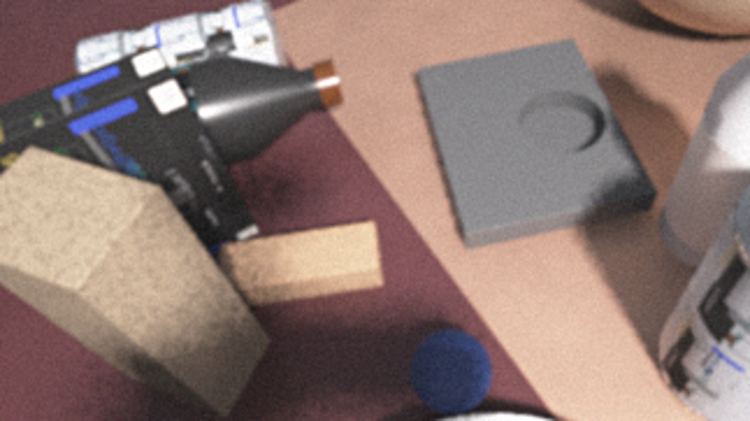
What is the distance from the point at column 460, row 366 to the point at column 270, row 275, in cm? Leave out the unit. 12
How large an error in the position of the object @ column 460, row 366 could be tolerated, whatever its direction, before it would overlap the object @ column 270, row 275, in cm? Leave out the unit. 5
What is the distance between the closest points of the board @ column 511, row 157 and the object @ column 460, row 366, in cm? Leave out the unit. 6
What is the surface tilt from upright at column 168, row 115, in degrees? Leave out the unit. 0
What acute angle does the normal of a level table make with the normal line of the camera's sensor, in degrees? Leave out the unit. 37
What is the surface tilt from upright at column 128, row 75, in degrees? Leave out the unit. 88
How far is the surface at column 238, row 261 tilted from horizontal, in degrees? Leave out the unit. 0
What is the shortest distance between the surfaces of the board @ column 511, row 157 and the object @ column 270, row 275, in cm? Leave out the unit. 5
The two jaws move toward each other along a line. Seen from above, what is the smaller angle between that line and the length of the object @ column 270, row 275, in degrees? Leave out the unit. 8
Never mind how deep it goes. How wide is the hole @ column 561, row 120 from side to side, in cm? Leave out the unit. 5
